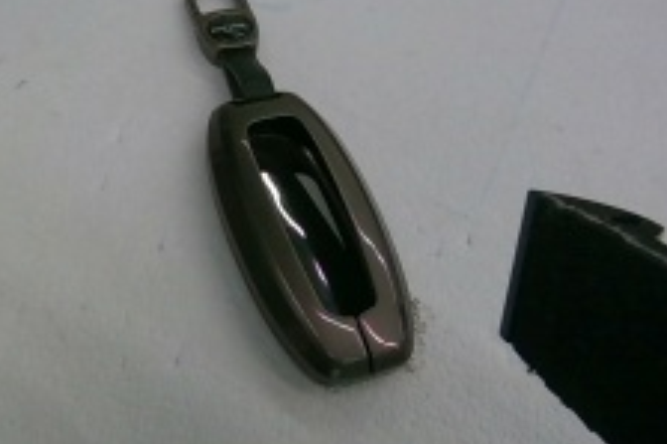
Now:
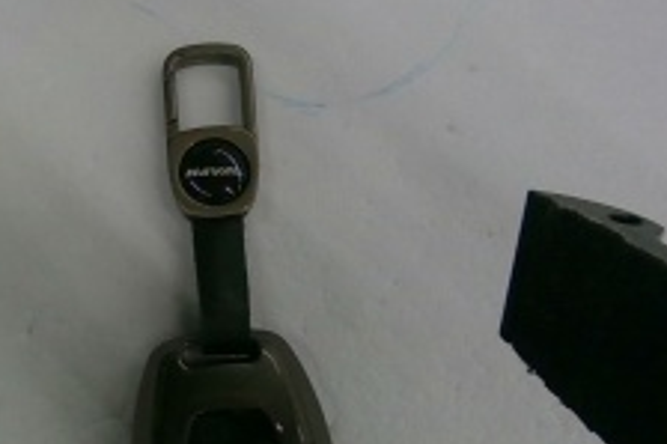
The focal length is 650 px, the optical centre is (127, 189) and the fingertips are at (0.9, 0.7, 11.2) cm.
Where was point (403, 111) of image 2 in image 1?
[339, 3]
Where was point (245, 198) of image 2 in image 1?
[253, 37]
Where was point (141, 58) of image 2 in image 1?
out of view
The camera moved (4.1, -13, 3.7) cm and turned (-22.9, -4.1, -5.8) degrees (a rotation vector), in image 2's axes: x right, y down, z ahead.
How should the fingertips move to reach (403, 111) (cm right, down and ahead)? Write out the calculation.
In image 1: (339, 3)
Lens distortion: small
With the camera's turn undone = (339, 3) rotated by (22.9, 4.1, 5.8) degrees = (486, -313)
Parallax in y = -313 - 111 = -424 px
Pixels from centre = -313 - 189 = -502 px
Depth = (focal length * move down - pixels from centre * move ahead) / parallax = (650 * (-13) - (-502) * 3.7) / (-424) = (-8450 - (-1857.4)) / (-424) = -6592.6 / (-424) = 15.5 cm
Right of the camera = (x - centre x) * depth / focal length = (403 - 127) * 15.5 / 650 = 6.6 cm
Down from the camera = (y - centre y) * depth / focal length = (111 - 189) * 15.5 / 650 = -1.9 cm
From the fingertips = (right, down, depth) - fingertips = (6.6, -1.9, 15.5) - (0.9, 0.7, 11.2) = (5.7, -2.6, 4.3) cm
Between the fingers? no
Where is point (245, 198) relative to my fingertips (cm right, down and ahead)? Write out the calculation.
In image 1: (253, 37)
Lens distortion: small
With the camera's turn undone = (253, 37) rotated by (22.9, 4.1, 5.8) degrees = (367, -270)
Parallax in y = -270 - 198 = -468 px
Pixels from centre = -270 - 189 = -459 px
Depth = (focal length * move down - pixels from centre * move ahead) / parallax = (650 * (-13) - (-459) * 3.7) / (-468) = (-8450 - (-1698.3)) / (-468) = -6751.7 / (-468) = 14.4 cm
Right of the camera = (x - centre x) * depth / focal length = (245 - 127) * 14.4 / 650 = 2.6 cm
Down from the camera = (y - centre y) * depth / focal length = (198 - 189) * 14.4 / 650 = 0.2 cm
From the fingertips = (right, down, depth) - fingertips = (2.6, 0.2, 14.4) - (0.9, 0.7, 11.2) = (1.7, -0.5, 3.2) cm
Between the fingers? no
